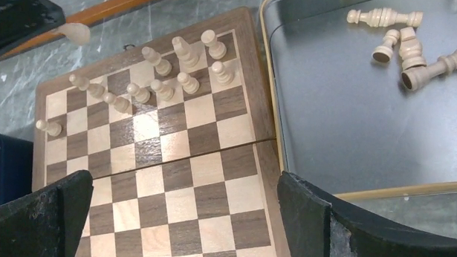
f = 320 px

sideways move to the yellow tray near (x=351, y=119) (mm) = right 142
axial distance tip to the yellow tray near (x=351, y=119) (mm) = 115
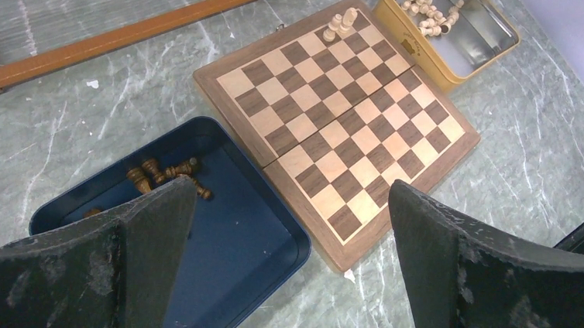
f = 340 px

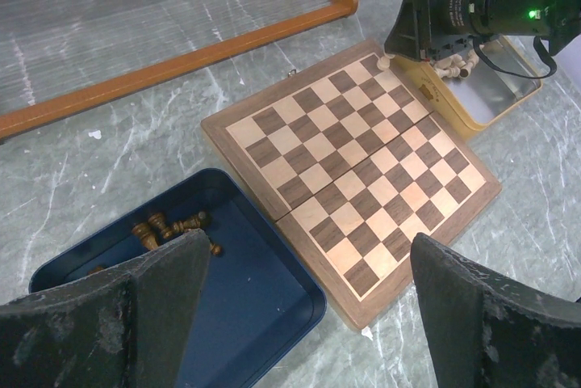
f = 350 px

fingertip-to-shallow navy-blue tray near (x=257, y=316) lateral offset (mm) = left 61
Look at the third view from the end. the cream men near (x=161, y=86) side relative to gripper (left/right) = left
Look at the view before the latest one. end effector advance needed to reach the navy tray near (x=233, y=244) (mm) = 62
